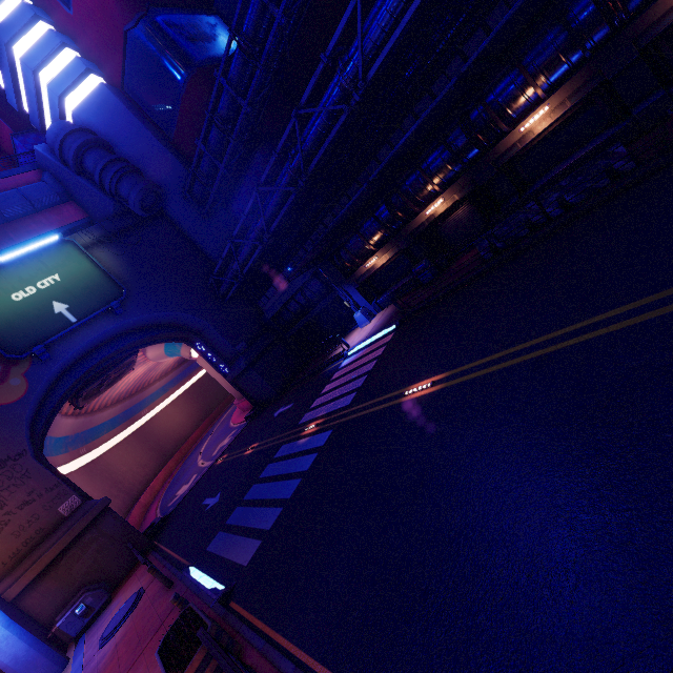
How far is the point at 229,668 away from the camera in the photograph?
4.32 metres

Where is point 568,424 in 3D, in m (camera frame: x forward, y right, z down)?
(5.20, 3.59, 1.36)

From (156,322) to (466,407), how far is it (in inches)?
1015

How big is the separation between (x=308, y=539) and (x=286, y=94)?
3282 centimetres

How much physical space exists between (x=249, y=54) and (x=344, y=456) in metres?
21.8

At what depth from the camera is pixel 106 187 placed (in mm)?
24031

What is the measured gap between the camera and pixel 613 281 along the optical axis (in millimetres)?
7051

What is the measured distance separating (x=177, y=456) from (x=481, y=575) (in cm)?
5245

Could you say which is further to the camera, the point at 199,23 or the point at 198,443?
the point at 198,443

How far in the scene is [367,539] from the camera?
21.6 feet

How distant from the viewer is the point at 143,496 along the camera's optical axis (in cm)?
3603

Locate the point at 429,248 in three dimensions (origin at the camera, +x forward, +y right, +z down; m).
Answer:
(18.30, 5.06, -4.77)

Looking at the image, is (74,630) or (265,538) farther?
(74,630)

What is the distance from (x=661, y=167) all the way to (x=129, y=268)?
96.4 feet

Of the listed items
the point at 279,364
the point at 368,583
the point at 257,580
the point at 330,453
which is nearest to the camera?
the point at 368,583

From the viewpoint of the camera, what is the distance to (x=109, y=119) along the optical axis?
2703cm

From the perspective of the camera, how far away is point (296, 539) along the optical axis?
856cm

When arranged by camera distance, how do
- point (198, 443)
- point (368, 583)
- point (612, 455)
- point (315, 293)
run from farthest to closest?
point (198, 443) > point (315, 293) > point (368, 583) > point (612, 455)

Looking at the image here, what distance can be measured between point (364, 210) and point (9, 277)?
71.9 feet

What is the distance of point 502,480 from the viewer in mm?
5324

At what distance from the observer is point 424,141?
14945mm

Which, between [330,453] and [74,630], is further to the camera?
[74,630]

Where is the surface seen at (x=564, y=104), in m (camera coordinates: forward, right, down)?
(12.25, 8.29, -8.44)
